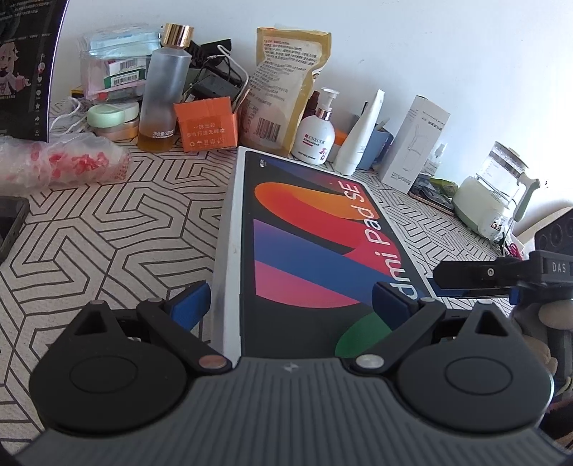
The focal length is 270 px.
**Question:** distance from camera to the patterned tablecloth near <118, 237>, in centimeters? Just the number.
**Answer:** 20.8

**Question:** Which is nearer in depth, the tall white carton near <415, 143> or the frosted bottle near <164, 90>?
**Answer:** frosted bottle

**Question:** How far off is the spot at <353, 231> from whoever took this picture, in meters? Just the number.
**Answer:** 0.231

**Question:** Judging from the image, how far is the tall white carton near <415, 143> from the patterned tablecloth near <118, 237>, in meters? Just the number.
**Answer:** 0.556

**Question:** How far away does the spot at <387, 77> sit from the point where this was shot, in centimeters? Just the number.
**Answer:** 53.0

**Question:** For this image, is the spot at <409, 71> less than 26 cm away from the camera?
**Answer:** nope

